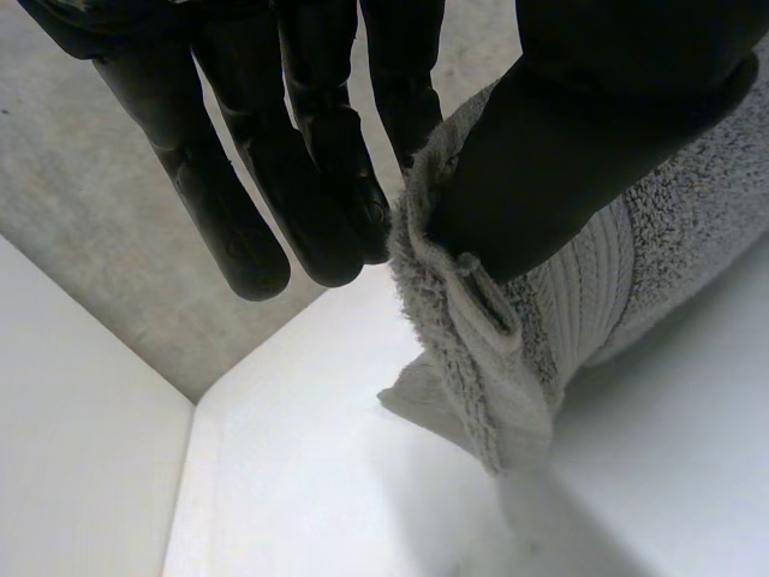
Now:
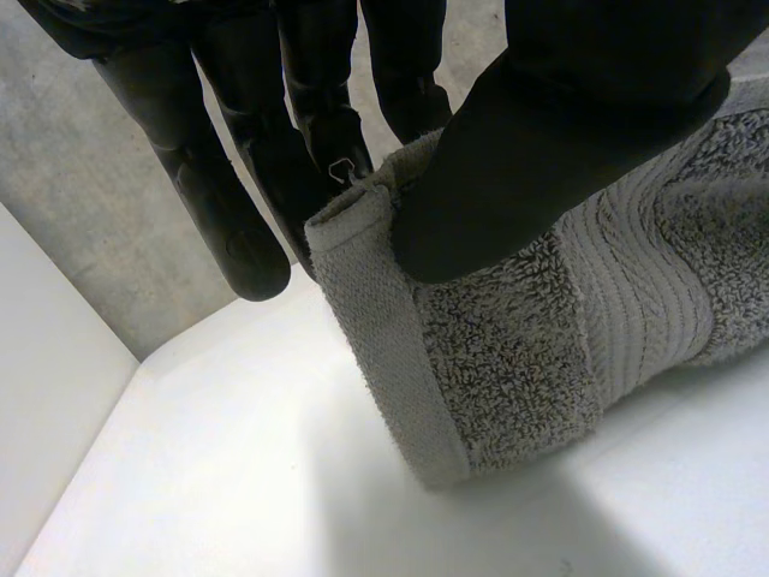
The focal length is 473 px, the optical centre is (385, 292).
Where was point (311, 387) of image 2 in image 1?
[349, 421]
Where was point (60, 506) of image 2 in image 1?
[175, 528]
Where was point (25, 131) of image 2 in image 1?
[79, 234]
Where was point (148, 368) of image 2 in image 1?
[204, 409]
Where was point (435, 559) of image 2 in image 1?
[444, 525]
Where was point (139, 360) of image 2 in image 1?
[194, 402]
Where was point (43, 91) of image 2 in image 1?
[89, 200]
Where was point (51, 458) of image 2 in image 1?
[157, 494]
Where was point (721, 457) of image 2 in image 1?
[584, 452]
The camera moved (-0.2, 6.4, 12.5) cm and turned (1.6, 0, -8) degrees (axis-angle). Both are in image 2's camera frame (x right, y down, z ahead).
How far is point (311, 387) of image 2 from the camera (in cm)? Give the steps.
Match in image 1: (349, 421)
Lens distortion: small
Corrected for the turn = (349, 421) rotated by (-1.6, 0, 8) degrees = (330, 429)
Disparity in y = 429 - 387 = 42 px
Pixels from centre = 429 - 292 = 137 px
Depth = (focal length · move down - pixels from centre · move ahead) / disparity = (473 · 6.4 - 137 · 12.5) / 42 = (3027.2 - 1712.5) / 42 = 1314.7 / 42 = 31.3 cm
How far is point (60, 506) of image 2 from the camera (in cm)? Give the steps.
Match in image 1: (175, 528)
Lens distortion: small
Corrected for the turn = (175, 528) rotated by (-1.6, 0, 8) degrees = (140, 513)
Disparity in x = 140 - 60 = 80 px
Pixels from centre = 140 - 385 = -245 px
Depth = (focal length · move right - pixels from centre · move ahead) / disparity = (473 · (-0.2) - (-245) · 12.5) / 80 = (-94.6 - (-3062.5)) / 80 = 2967.9 / 80 = 37.1 cm
